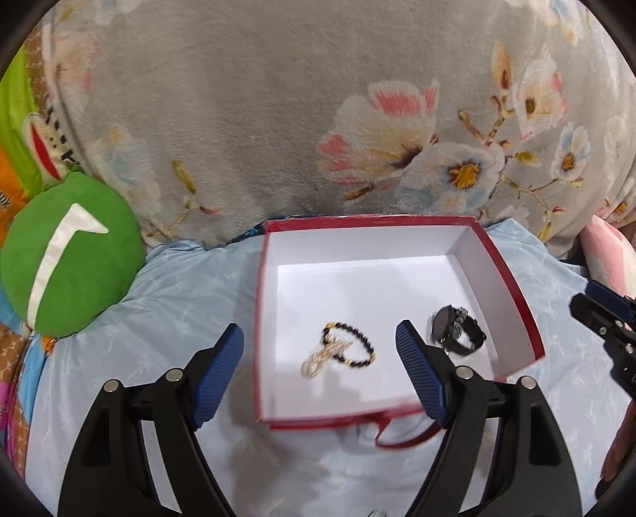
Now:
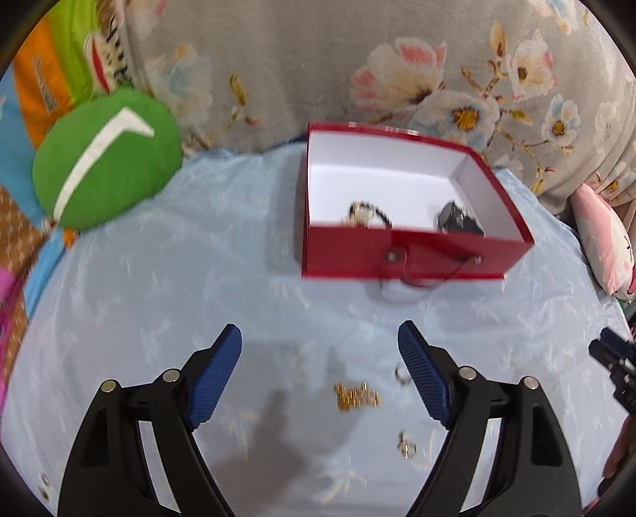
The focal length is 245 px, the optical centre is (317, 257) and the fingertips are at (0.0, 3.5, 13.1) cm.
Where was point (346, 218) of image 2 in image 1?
[318, 353]
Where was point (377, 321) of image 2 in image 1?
[351, 475]
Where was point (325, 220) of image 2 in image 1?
[294, 353]
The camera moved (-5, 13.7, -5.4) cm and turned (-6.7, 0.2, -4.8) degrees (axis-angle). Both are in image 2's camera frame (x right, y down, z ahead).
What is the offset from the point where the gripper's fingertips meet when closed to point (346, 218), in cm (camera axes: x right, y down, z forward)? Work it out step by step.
Match in image 1: (318, 353)
Lens distortion: small
With the camera's turn undone = (318, 353) rotated by (6.7, -0.2, 4.8) degrees = (311, 321)
Parallax in y = 321 - 218 = 103 px
Pixels from centre = 321 - 257 = 64 px
Depth = (focal length * move down - pixels from centre * move ahead) / parallax = (245 * 13.7 - 64 * (-5.4)) / 103 = (3356.5 - (-345.6)) / 103 = 3702.1 / 103 = 35.9 cm
Right of the camera = (x - centre x) * depth / focal length = (346 - 317) * 35.9 / 245 = 4.2 cm
Down from the camera = (y - centre y) * depth / focal length = (218 - 257) * 35.9 / 245 = -5.7 cm
Offset = (right, down, depth) - fingertips = (4.2, -5.7, 35.9) - (0.0, 3.5, 13.1) = (4.2, -9.2, 22.8) cm
Between the fingers? no
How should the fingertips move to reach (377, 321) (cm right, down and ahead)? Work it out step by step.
Match in image 1: (351, 475)
Lens distortion: too large to triangulate
Depth: about 26.0 cm
Right of the camera: about 6.7 cm
Down from the camera: about 7.1 cm
Offset = (right, down, depth) - fingertips = (6.7, 7.1, 26.0) - (0.0, 3.5, 13.1) = (6.7, 3.6, 12.9) cm
Between the fingers? no
